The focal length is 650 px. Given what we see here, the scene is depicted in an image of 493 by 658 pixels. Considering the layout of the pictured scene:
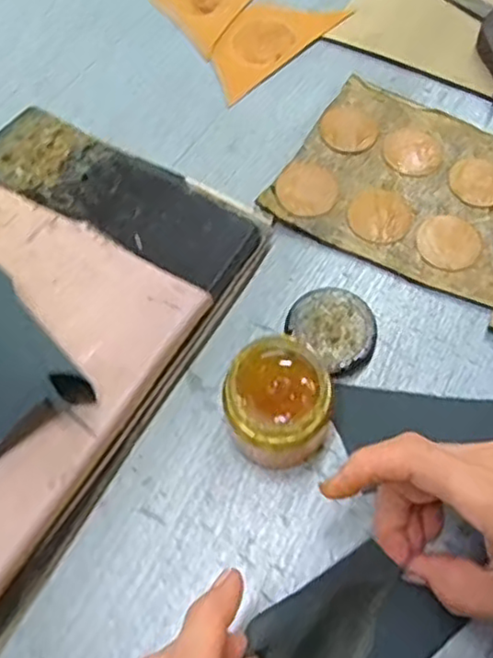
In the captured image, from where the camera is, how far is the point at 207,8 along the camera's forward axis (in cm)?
56.6

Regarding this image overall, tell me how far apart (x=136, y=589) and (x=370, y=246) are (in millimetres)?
247

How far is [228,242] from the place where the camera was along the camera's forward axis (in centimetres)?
42.3

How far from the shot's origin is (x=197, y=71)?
1.761 feet

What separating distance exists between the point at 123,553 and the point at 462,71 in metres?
0.442

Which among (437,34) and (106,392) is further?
(437,34)

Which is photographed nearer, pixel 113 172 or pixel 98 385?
pixel 98 385

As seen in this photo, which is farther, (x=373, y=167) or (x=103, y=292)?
(x=373, y=167)

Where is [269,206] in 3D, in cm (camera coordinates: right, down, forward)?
(1.6, -8.8, 46.0)

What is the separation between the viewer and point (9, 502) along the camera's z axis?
0.365 metres

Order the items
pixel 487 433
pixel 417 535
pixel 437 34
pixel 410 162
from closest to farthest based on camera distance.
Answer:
1. pixel 417 535
2. pixel 487 433
3. pixel 410 162
4. pixel 437 34

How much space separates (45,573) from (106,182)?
0.753 feet

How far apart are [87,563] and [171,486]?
0.056m

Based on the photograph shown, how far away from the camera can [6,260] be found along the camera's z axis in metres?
0.416

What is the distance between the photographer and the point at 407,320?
17.13 inches

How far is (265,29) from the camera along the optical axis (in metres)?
0.549

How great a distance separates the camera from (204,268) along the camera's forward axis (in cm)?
41.5

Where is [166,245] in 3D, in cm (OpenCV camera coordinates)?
(-5.1, -5.5, 42.2)

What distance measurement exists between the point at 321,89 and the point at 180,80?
0.120 meters

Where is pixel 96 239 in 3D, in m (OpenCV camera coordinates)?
(-0.095, -0.058, 0.423)

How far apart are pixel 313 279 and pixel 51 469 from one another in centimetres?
19.6

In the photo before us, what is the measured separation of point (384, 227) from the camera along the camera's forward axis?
0.456 metres

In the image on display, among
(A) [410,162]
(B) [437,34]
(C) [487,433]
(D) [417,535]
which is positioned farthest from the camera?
(B) [437,34]
